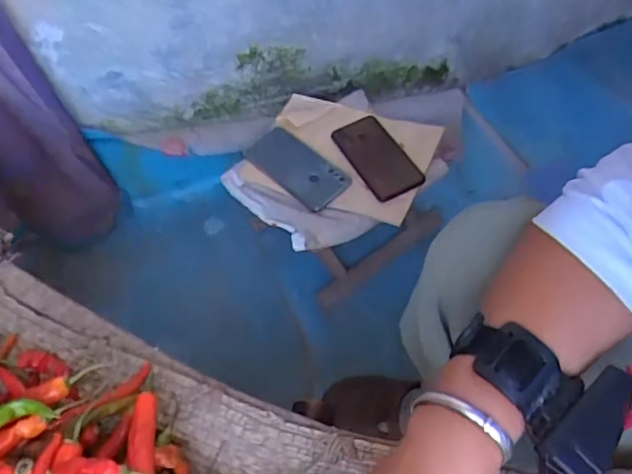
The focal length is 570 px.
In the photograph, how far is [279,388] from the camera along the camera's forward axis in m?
0.92

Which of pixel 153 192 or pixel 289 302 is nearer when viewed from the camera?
pixel 289 302

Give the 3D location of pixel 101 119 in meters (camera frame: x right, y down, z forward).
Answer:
(-0.322, -0.178, 0.880)

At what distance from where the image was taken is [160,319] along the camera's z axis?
3.057 feet

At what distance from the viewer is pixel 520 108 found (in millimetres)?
1194

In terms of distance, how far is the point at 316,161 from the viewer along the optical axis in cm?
84.9

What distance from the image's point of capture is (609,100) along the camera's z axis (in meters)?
1.19

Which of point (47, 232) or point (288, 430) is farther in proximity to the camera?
point (47, 232)

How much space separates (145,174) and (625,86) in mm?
990

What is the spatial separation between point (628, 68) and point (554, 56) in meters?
0.16

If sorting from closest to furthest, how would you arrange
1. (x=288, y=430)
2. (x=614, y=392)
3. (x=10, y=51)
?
(x=614, y=392) < (x=288, y=430) < (x=10, y=51)

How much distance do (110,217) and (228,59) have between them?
0.33 metres

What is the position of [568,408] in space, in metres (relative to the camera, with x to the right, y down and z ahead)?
(0.137, 0.093, 0.297)

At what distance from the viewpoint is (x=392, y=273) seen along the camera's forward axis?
895 millimetres

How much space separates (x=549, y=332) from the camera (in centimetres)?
34.6

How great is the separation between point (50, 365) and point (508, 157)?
3.136 ft

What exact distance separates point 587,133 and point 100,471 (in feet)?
3.76

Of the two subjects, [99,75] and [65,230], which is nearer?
[99,75]

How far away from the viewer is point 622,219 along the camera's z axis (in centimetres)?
31.9

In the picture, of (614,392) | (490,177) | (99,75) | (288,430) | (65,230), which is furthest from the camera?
(490,177)

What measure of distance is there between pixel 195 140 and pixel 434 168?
0.41m

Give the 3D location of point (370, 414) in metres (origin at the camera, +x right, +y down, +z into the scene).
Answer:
(0.072, 0.235, 0.744)

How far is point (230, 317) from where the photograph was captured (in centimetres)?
92.4
